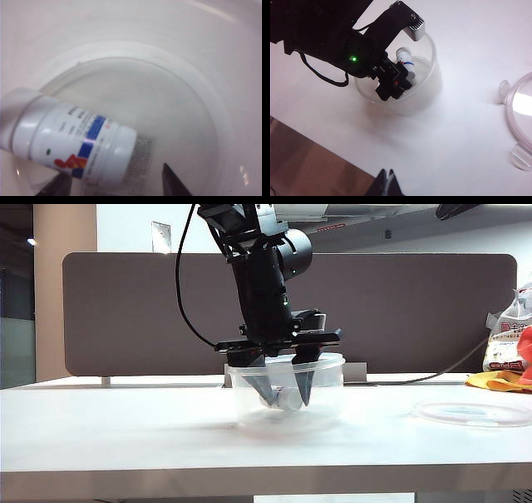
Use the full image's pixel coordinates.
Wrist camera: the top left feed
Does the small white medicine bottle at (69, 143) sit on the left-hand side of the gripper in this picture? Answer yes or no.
Yes

